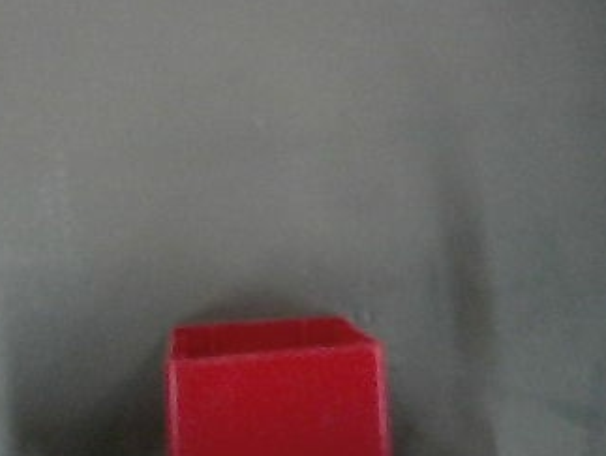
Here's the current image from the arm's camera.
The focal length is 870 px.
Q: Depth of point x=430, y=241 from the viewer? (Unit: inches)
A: Point x=430, y=241 sits 6.2 in from the camera.
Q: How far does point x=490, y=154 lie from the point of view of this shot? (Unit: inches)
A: From the lens, point x=490, y=154 is about 6.3 in away.
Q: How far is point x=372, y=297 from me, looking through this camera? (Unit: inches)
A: Point x=372, y=297 has a depth from the camera of 6.2 in.
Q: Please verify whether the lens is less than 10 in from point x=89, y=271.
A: yep
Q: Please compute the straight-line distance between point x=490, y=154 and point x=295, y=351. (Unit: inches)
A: The real-world distance between point x=490, y=154 and point x=295, y=351 is approximately 2.3 in.
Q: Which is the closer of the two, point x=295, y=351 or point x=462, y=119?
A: Of point x=295, y=351 and point x=462, y=119, the camera is closer to point x=295, y=351.
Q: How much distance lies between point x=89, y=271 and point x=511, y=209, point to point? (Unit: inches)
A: Between point x=89, y=271 and point x=511, y=209, the distance is 3.0 in.
